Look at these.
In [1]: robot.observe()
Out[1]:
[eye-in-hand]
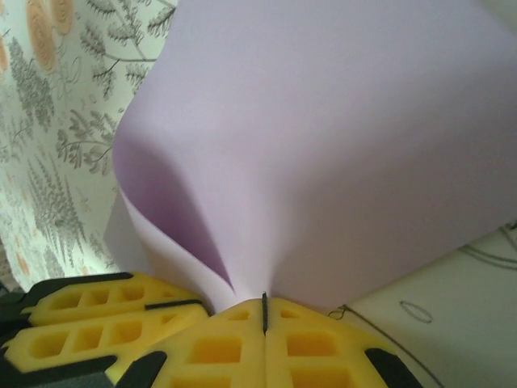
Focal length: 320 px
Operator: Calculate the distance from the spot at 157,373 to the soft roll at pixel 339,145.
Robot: Approx. 5.9 centimeters
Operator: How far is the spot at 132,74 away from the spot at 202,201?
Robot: Approx. 6.0 centimeters
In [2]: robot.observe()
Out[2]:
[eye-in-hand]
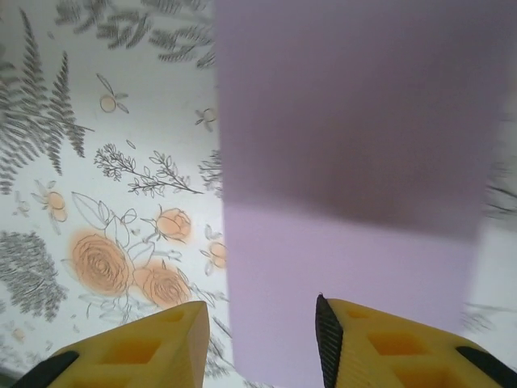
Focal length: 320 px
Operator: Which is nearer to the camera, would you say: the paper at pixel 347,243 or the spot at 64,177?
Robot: The paper at pixel 347,243
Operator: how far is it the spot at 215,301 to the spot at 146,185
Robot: Approx. 6.9 centimeters
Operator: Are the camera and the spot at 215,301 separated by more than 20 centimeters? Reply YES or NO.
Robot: NO
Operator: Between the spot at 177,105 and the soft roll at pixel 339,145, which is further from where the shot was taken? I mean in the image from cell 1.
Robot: The spot at 177,105
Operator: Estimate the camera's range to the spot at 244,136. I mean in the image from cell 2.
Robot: Approx. 13.6 centimeters
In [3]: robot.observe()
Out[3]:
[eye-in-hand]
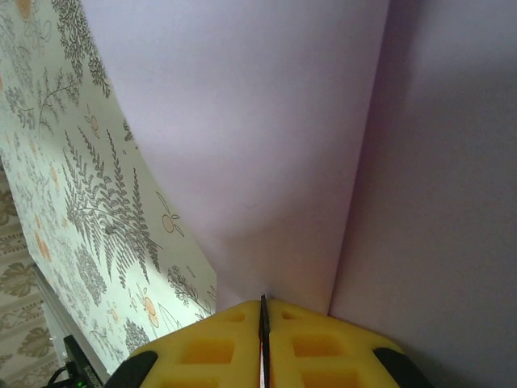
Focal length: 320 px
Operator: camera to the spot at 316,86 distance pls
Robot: Approx. 6.1 centimeters
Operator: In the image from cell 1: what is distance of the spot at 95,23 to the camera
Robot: Approx. 13.5 centimeters
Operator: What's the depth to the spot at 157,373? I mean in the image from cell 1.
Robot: Approx. 5.6 centimeters
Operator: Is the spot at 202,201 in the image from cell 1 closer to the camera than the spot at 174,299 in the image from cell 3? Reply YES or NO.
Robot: YES
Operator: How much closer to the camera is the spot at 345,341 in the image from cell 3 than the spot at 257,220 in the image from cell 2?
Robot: 8.0 centimeters
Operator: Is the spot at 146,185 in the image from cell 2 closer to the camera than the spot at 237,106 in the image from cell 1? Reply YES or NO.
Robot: NO
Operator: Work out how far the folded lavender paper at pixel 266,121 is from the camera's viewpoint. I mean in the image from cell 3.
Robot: Approx. 7.2 centimeters
